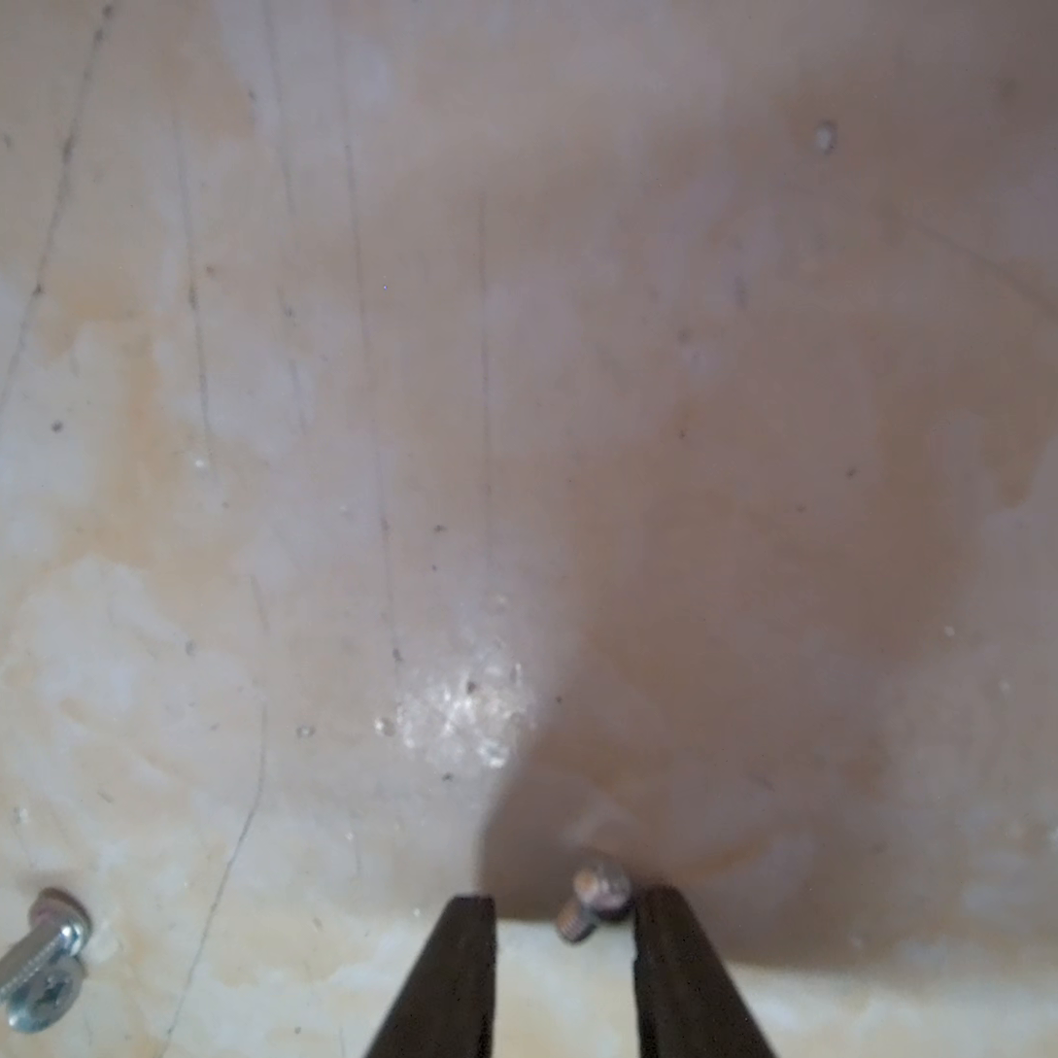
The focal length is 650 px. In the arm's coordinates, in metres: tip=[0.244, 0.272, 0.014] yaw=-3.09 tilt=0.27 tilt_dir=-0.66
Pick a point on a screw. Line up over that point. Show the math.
Screw: at (54, 940)
Going straight down, the gripper lands at: (566, 914)
Error right in the image ≈ -0.095 m
Error up in the image ≈ -0.019 m
Image right, in the arm's axes = (cos(yaw), sin(yaw)) = (cos(-3.09), sin(-3.09)) = (-0.999, -0.052)
Image up, in the arm's axes = (-sin(yaw), cos(yaw)) = (0.052, -0.999)
Move = error right × image right + error up × image up = -0.095 × (-0.999, -0.052) + (-0.019) × (0.052, -0.999) = (0.094, 0.024) m
Target = tip + move = (0.244, 0.272) + (0.094, 0.024) = (0.338, 0.296) m
Length of the move = √(0.094² + 0.024²) = 0.097 m
Lined up before moving (within 0.02 m)? 0.097 ≥ 0.02, so no
